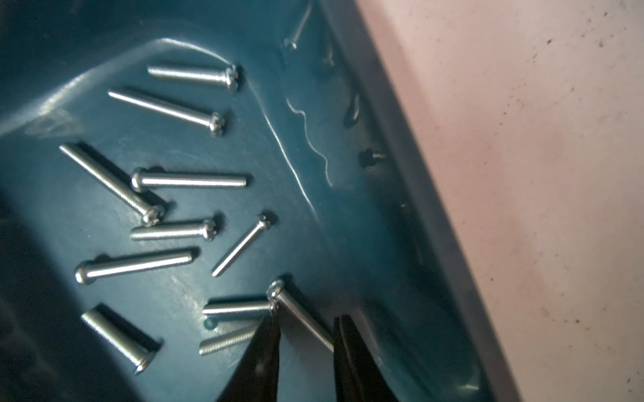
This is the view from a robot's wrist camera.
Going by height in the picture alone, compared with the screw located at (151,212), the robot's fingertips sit lower.
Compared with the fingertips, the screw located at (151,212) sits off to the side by 3 in left.
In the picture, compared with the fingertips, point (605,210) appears higher.
